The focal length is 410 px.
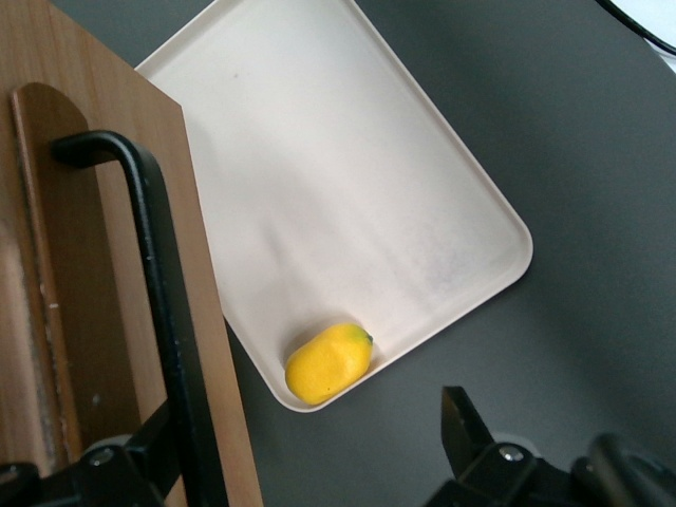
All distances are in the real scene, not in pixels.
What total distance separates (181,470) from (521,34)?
0.408 m

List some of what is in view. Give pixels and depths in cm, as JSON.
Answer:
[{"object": "bar", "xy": [158, 285], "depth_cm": 11.9}]

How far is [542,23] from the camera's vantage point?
1.163 feet

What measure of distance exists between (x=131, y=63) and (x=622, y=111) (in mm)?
476

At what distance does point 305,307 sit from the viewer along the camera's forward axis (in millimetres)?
385

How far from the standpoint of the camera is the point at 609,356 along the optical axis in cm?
33.8

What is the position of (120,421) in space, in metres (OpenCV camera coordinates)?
(-0.077, 0.058, 0.139)

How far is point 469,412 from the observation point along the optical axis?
0.118 meters

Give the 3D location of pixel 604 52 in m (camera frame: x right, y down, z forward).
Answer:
(0.224, -0.173, 0.345)

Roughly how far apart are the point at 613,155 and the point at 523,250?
4.29 inches

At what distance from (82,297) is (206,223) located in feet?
0.910

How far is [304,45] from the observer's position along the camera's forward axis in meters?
0.391

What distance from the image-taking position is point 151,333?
17.0 centimetres

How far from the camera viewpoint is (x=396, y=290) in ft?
1.216

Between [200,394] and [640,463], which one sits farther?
[200,394]

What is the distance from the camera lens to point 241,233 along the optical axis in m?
0.399

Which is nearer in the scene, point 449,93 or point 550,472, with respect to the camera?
point 550,472

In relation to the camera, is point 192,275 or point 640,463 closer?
point 640,463
